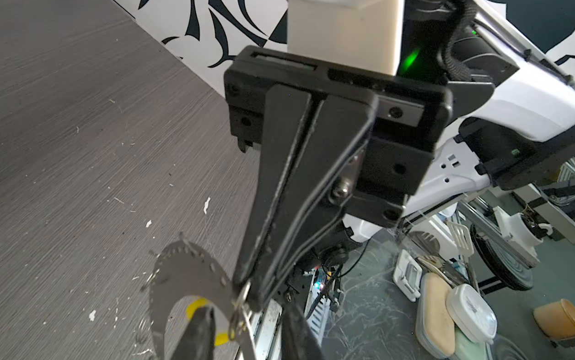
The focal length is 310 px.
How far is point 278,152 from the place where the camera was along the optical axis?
0.120 meters

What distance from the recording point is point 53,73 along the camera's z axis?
48.2 cm

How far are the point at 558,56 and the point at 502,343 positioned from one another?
2.826 ft

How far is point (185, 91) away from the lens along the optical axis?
0.667 m

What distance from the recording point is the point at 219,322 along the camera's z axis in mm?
300

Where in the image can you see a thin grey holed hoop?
(184, 272)

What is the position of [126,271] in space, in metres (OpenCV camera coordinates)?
(-0.224, 0.118, 0.409)

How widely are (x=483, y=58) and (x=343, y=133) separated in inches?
7.21

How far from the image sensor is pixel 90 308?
363 mm

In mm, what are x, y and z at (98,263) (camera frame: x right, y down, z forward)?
(-255, 104, 391)

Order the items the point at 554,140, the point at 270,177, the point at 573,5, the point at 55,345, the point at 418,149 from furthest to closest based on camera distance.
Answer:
1. the point at 573,5
2. the point at 554,140
3. the point at 55,345
4. the point at 418,149
5. the point at 270,177

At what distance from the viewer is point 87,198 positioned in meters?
0.420

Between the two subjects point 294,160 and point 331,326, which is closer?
point 294,160

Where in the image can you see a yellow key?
(222, 339)

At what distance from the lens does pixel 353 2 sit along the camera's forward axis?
92 mm

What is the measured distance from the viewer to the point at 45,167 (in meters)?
0.403

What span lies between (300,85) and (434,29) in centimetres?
12.7

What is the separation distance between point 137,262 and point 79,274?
0.074m

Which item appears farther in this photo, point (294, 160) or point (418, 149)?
point (418, 149)
